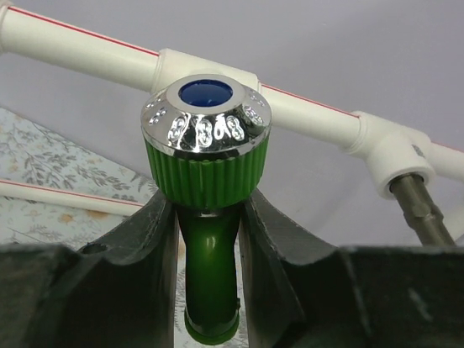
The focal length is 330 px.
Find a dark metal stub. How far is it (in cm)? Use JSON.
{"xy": [417, 209], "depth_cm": 20.3}
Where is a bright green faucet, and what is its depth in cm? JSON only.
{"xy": [207, 163], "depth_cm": 9.3}
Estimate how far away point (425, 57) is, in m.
0.417
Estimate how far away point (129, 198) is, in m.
0.596
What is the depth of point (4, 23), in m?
0.169
